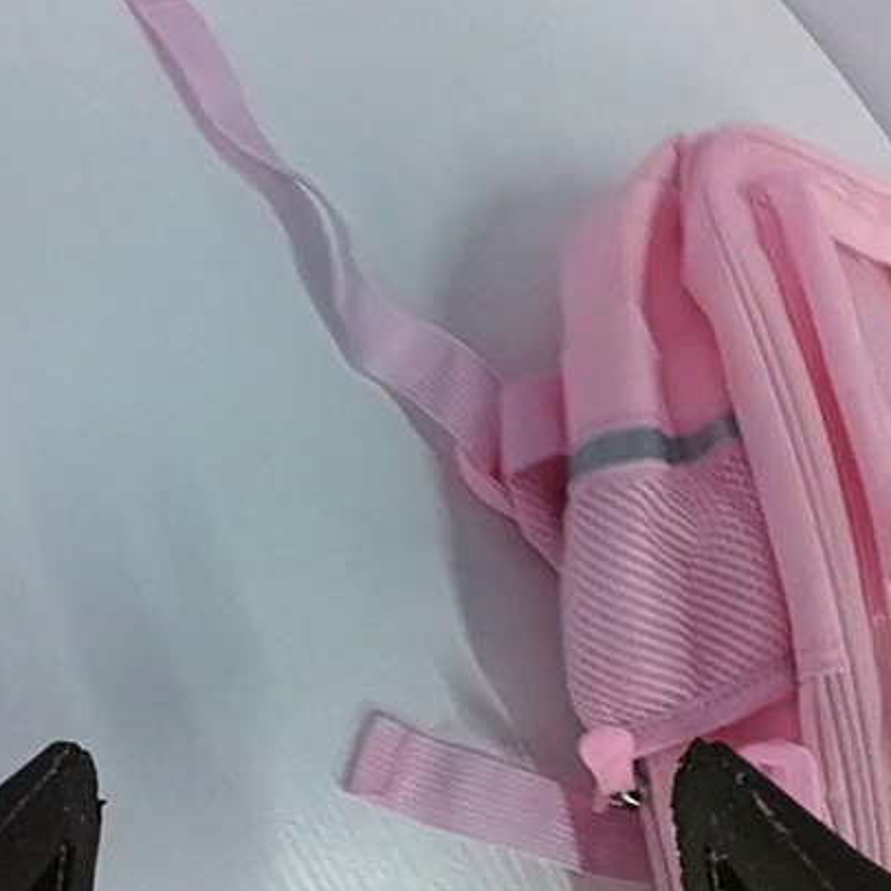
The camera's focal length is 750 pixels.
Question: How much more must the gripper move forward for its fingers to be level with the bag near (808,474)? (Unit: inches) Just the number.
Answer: 4

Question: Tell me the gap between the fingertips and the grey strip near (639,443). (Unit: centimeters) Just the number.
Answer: 13

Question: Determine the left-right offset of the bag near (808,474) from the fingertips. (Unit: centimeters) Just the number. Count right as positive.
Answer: +11

